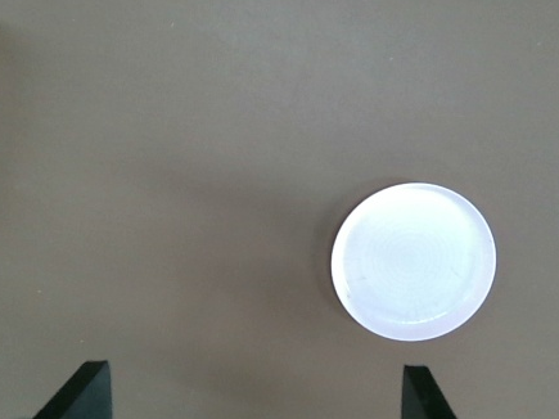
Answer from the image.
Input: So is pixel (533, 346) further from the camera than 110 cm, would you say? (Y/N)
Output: N
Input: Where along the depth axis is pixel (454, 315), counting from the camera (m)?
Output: 0.58 m, roughly.
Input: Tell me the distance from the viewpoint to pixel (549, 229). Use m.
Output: 0.56 m or so.
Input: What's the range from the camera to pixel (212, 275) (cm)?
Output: Maybe 59 cm.
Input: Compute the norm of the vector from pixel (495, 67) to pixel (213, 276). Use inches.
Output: About 16 in apart.
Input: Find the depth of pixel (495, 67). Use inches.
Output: That's 21 in.
